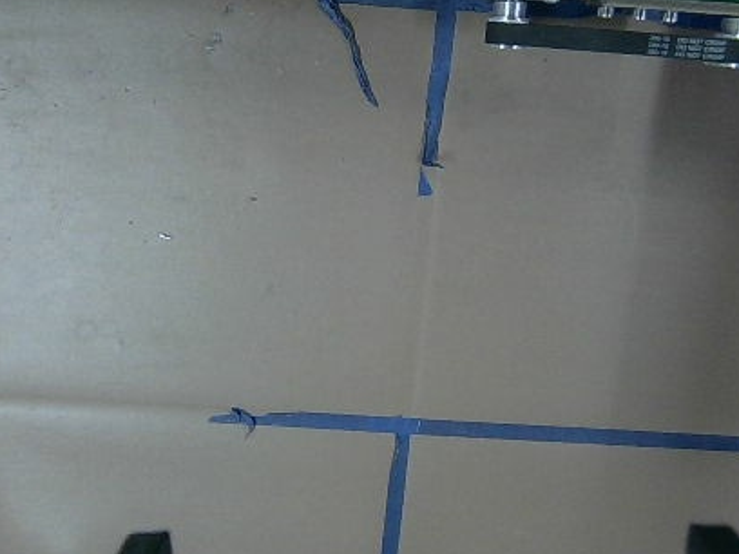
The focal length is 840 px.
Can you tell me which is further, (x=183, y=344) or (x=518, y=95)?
(x=183, y=344)

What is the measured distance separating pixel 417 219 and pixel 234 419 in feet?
0.518

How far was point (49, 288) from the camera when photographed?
1.525 ft

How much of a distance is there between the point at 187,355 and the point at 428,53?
21.4 cm

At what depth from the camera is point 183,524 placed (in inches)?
20.16

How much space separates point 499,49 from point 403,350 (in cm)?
17.3

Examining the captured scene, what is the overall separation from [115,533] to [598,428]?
0.296 m

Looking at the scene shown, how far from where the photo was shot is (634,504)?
0.516 meters

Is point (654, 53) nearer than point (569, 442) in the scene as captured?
Yes

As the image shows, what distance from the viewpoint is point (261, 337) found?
47.7 centimetres

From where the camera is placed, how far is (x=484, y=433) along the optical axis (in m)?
0.498

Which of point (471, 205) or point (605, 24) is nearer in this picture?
point (605, 24)

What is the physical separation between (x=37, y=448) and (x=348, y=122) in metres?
0.263

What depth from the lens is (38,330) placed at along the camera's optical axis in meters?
0.472

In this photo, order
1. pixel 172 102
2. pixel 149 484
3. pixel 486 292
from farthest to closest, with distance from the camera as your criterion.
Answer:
pixel 149 484 → pixel 486 292 → pixel 172 102

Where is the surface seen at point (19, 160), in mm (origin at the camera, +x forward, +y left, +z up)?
(442, 185, 62)

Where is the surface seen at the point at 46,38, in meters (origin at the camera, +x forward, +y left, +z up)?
(0.424, 0.165, 0.121)

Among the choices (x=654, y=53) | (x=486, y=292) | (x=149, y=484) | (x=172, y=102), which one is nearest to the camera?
(x=654, y=53)

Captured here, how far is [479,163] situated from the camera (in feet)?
1.474

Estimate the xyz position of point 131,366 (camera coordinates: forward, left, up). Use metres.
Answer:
(0.480, 0.135, -0.051)

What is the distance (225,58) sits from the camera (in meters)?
0.429

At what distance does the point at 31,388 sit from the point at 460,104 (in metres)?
0.289

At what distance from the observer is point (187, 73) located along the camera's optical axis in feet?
1.414
